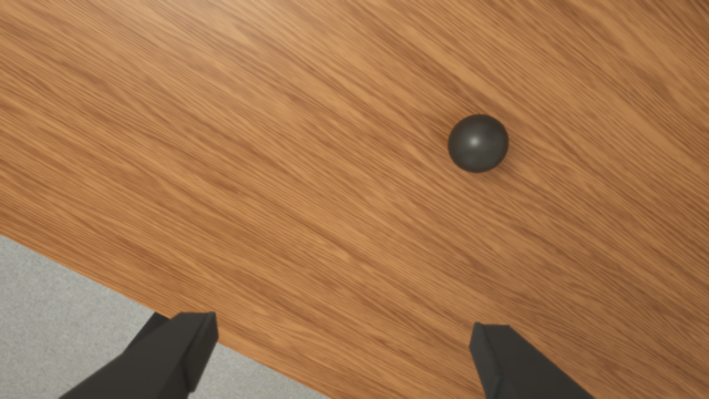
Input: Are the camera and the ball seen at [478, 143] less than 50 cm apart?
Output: Yes.
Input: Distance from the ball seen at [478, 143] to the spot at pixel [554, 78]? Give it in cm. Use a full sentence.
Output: The ball seen at [478, 143] lies at a distance from the spot at pixel [554, 78] of about 8.5 cm.
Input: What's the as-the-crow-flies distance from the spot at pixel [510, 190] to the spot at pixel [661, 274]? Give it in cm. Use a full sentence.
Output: Going straight from the spot at pixel [510, 190] to the spot at pixel [661, 274] covers 16.7 cm.
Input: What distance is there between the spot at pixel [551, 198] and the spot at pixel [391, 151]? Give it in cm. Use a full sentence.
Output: distance from the spot at pixel [551, 198] to the spot at pixel [391, 151] is roughly 14.0 cm
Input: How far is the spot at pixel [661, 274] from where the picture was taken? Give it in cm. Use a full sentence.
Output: The distance from the camera to the spot at pixel [661, 274] is 33.5 cm.
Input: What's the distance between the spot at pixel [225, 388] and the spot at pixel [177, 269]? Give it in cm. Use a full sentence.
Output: The spot at pixel [225, 388] and the spot at pixel [177, 269] are 116.1 cm apart.
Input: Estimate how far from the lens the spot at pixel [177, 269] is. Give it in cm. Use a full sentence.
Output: The distance between the camera and the spot at pixel [177, 269] comes out to 34.5 cm.
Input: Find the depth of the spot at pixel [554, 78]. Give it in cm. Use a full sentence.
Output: Along the camera's viewing axis, the spot at pixel [554, 78] is 27.5 cm out.
